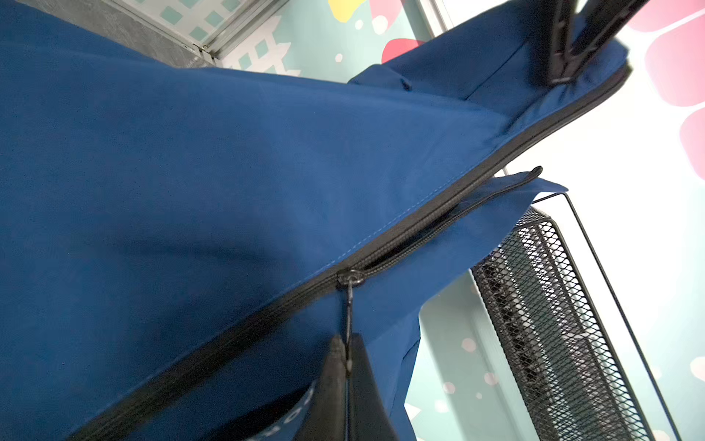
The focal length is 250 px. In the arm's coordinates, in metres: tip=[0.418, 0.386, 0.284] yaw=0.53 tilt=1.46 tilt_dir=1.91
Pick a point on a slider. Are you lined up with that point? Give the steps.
Slider: at (350, 278)
Spot straight below the gripper: (309, 364)
Offset right in the picture ≈ -0.011 m, after correcting for the viewing angle (in raw pixels, the point is right of the landing spot)
Offset up in the picture ≈ 0.024 m
Picture right, in the arm's axes = (cos(yaw), sin(yaw)) = (cos(0.53), sin(0.53)) = (0.863, 0.506)
Picture up, in the arm's axes = (-sin(yaw), cos(yaw)) = (-0.506, 0.863)
Move = offset right · picture right + offset up · picture up = -0.011 · (0.863, 0.506) + 0.024 · (-0.506, 0.863) = (-0.022, 0.015) m
New position = tip + move = (0.418, 0.386) + (-0.022, 0.015) = (0.396, 0.401) m
Length of the move = √((-0.022)² + 0.015²) = 0.027 m
Lined up (within 0.02 m)? 0.027 ≥ 0.02, so no
